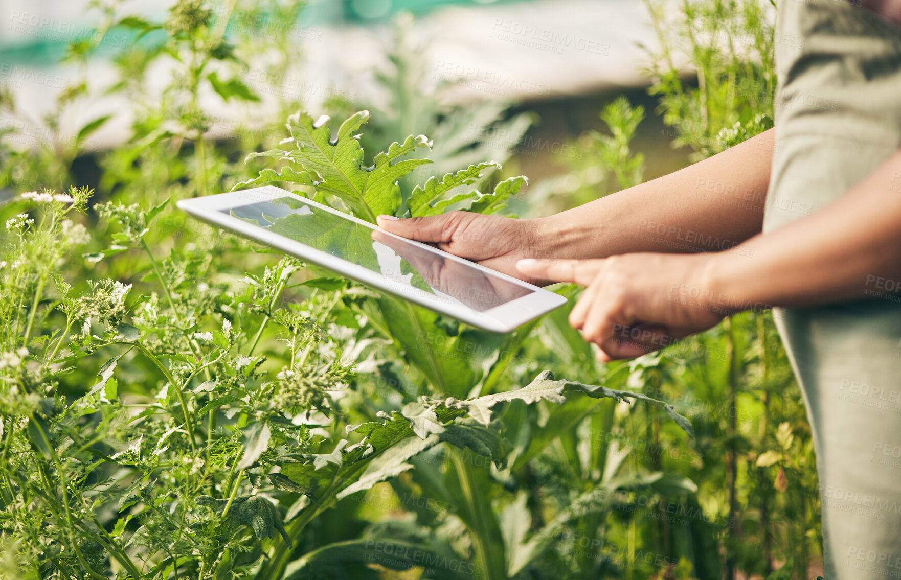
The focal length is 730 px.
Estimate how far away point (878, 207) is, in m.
0.314
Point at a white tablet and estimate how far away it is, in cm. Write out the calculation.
Pixel: (378, 256)
Edge pixels: (185, 199), (550, 310)
Size in pixels = sqrt((550 - 185)^2 + (310 - 199)^2) = 382 px
Physical size ≈ 22.4 cm
Distance = focal length * physical size / size in pixels = 730 * 22.4 / 382 = 42.8 cm
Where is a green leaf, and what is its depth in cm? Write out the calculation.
Pixel: (549, 394)
Edge pixels: (423, 397), (690, 424)
Size in pixels = sqrt((690 - 423)^2 + (424 - 397)^2) = 268 px
Physical size ≈ 15.0 cm
Distance = focal length * physical size / size in pixels = 730 * 15.0 / 268 = 40.9 cm
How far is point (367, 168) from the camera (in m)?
0.468
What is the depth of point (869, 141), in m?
0.341
